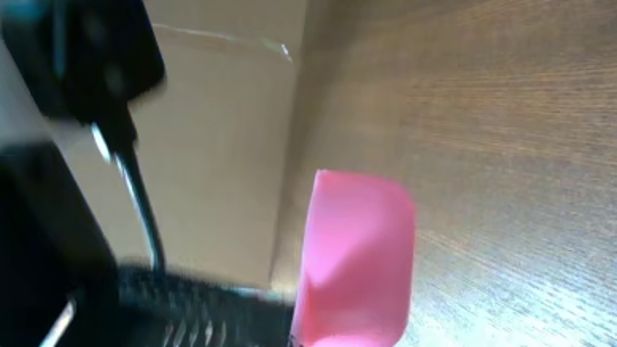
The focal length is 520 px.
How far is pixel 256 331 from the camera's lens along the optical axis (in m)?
0.133

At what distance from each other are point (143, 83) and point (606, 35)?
0.208 m

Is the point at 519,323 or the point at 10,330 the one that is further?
the point at 519,323

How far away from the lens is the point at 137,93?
7.34 inches

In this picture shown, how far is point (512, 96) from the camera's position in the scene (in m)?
0.303

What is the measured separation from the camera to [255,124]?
0.852 m

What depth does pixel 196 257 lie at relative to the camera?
861mm

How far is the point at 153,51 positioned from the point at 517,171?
0.207 meters

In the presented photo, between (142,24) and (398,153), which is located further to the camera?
(398,153)

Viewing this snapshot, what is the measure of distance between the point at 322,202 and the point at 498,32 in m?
0.259

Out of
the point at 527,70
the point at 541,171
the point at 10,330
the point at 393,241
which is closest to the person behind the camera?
the point at 393,241

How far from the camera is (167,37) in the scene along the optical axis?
0.804m

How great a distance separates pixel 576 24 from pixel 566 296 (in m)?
0.135

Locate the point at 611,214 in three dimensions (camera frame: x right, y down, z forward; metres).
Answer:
(0.133, 0.018, 0.227)

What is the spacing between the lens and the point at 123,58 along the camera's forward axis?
17.9 centimetres

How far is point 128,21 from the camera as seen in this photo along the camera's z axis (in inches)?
7.04

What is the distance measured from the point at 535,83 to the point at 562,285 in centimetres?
11.0

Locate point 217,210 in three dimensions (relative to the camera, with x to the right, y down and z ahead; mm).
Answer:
(-153, 63, 858)

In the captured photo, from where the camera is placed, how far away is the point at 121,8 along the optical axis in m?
0.176

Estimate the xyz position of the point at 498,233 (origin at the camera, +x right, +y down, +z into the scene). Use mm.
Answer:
(110, 35, 301)

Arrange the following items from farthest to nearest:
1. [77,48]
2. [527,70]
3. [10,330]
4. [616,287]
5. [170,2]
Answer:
[170,2] > [527,70] > [616,287] > [77,48] > [10,330]

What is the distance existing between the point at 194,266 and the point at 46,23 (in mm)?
741
